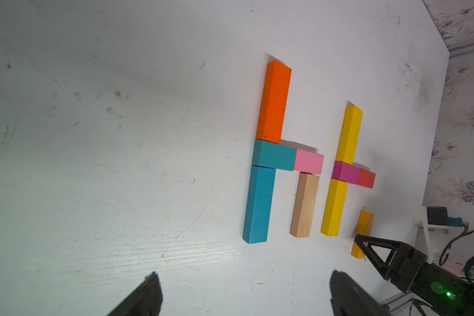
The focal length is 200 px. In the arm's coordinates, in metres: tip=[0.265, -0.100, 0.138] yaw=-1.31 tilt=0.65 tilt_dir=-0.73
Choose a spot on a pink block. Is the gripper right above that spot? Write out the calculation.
Pink block: at (309, 160)
Spot straight below the gripper: (182, 209)
Offset right in the picture ≈ 0.176 m
Offset up in the picture ≈ 0.040 m
Picture right, in the arm's axes = (cos(yaw), sin(yaw)) = (cos(-1.31), sin(-1.31)) = (0.258, -0.966)
Picture up, in the arm's axes = (-sin(yaw), cos(yaw)) = (0.966, 0.258)
Move = offset right × picture right + offset up × picture up = 0.176 × (0.258, -0.966) + 0.040 × (0.966, 0.258) = (0.084, -0.160) m
Target = tip + move = (0.265, -0.100) + (0.084, -0.160) = (0.349, -0.260) m
Distance to move = √(0.084² + (-0.160)²) = 0.181 m
Lined up (within 0.02 m)? 0.181 ≥ 0.02, so no
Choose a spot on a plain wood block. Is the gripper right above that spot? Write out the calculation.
Plain wood block: at (307, 188)
Spot straight below the gripper: (182, 209)
Offset right in the picture ≈ 0.174 m
Offset up in the picture ≈ 0.002 m
Picture right, in the arm's axes = (cos(yaw), sin(yaw)) = (cos(-1.31), sin(-1.31)) = (0.258, -0.966)
Picture up, in the arm's axes = (-sin(yaw), cos(yaw)) = (0.966, 0.258)
Move = offset right × picture right + offset up × picture up = 0.174 × (0.258, -0.966) + 0.002 × (0.966, 0.258) = (0.047, -0.168) m
Target = tip + move = (0.265, -0.100) + (0.047, -0.168) = (0.312, -0.268) m
Distance to move = √(0.047² + (-0.168)²) = 0.174 m
Lined up (within 0.02 m)? 0.174 ≥ 0.02, so no
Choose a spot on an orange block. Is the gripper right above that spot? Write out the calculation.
Orange block: at (278, 73)
Spot straight below the gripper: (182, 209)
Offset right in the picture ≈ 0.116 m
Offset up in the picture ≈ 0.141 m
Picture right, in the arm's axes = (cos(yaw), sin(yaw)) = (cos(-1.31), sin(-1.31)) = (0.258, -0.966)
Picture up, in the arm's axes = (-sin(yaw), cos(yaw)) = (0.966, 0.258)
Move = offset right × picture right + offset up × picture up = 0.116 × (0.258, -0.966) + 0.141 × (0.966, 0.258) = (0.166, -0.076) m
Target = tip + move = (0.265, -0.100) + (0.166, -0.076) = (0.431, -0.176) m
Distance to move = √(0.166² + (-0.076)²) = 0.183 m
Lined up (within 0.02 m)? 0.183 ≥ 0.02, so no
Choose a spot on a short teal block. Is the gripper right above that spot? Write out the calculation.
Short teal block: at (272, 155)
Spot straight below the gripper: (182, 209)
Offset right in the picture ≈ 0.108 m
Offset up in the picture ≈ 0.049 m
Picture right, in the arm's axes = (cos(yaw), sin(yaw)) = (cos(-1.31), sin(-1.31)) = (0.258, -0.966)
Picture up, in the arm's axes = (-sin(yaw), cos(yaw)) = (0.966, 0.258)
Move = offset right × picture right + offset up × picture up = 0.108 × (0.258, -0.966) + 0.049 × (0.966, 0.258) = (0.075, -0.092) m
Target = tip + move = (0.265, -0.100) + (0.075, -0.092) = (0.340, -0.192) m
Distance to move = √(0.075² + (-0.092)²) = 0.119 m
Lined up (within 0.02 m)? 0.119 ≥ 0.02, so no
